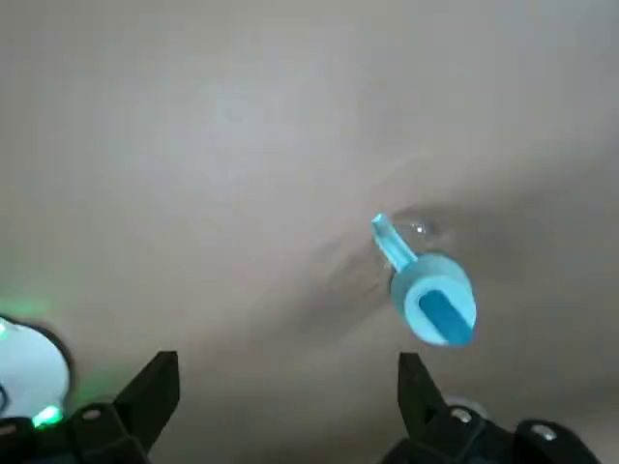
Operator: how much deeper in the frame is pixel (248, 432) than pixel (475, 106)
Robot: 13.1 cm
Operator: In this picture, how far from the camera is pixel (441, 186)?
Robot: 46.3 cm
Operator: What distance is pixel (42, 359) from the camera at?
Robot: 55.0 cm
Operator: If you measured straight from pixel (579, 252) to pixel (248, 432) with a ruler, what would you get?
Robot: 52.3 cm
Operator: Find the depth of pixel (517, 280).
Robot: 47.4 cm
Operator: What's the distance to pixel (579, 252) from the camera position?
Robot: 45.8 cm
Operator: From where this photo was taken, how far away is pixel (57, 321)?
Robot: 57.1 cm
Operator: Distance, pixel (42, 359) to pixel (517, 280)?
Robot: 67.7 cm
